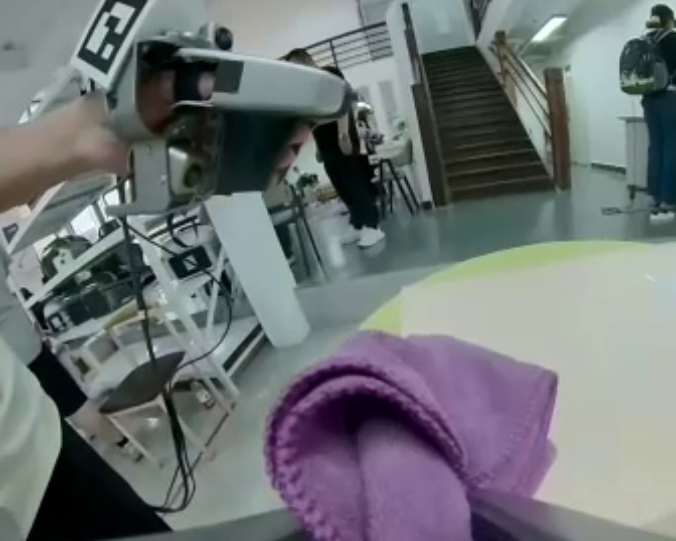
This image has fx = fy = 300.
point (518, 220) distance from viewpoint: 2.1 metres
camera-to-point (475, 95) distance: 4.1 metres
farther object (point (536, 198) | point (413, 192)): point (413, 192)
